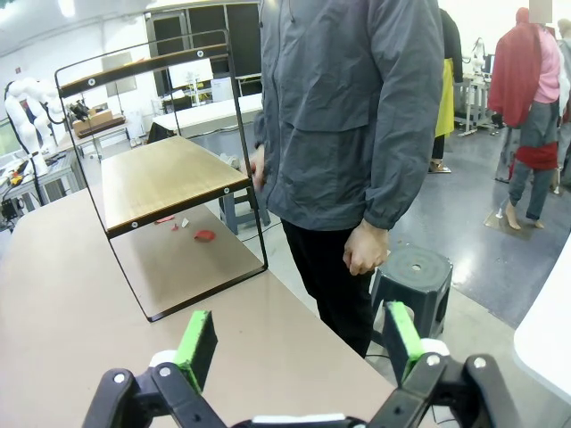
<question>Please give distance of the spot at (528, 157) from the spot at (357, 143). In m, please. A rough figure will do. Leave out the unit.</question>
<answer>1.71</answer>
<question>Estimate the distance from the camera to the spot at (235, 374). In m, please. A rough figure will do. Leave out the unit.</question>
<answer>0.36</answer>
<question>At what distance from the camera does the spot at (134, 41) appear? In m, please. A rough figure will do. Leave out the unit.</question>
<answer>5.41</answer>
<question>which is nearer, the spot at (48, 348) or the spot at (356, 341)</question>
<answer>spot at (48, 348)</answer>
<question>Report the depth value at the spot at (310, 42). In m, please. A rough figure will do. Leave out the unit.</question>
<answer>0.50</answer>
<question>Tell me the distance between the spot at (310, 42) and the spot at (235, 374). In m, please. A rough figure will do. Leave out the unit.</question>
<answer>0.53</answer>
